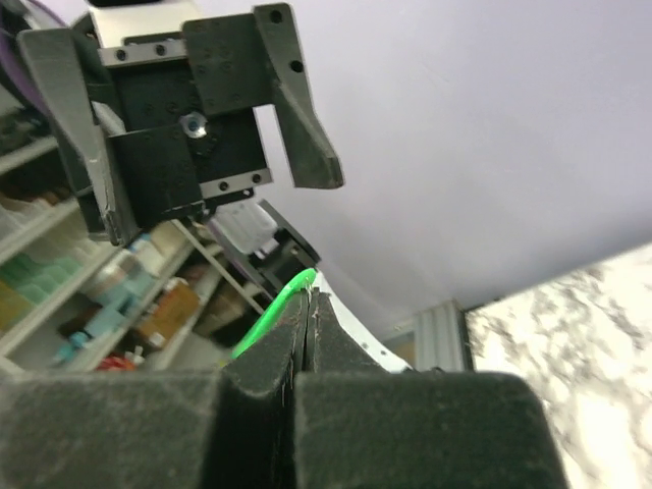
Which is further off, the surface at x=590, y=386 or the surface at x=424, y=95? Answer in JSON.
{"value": "surface at x=424, y=95"}
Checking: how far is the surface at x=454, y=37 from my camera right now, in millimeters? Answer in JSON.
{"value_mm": 557}
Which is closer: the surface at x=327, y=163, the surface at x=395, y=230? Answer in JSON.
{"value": "surface at x=327, y=163"}
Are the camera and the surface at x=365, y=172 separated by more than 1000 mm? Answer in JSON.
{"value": false}
